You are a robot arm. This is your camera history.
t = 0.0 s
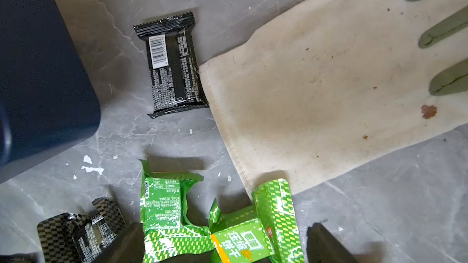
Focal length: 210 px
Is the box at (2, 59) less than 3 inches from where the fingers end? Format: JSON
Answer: {"estimate": false}
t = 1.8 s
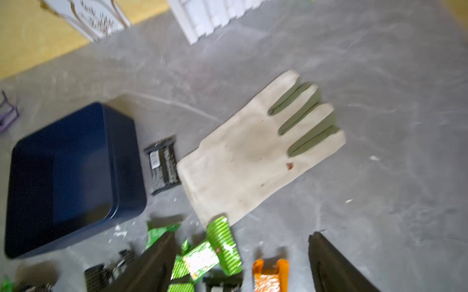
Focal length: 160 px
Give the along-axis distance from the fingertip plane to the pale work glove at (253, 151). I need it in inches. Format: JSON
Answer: {"estimate_in": 6.4}
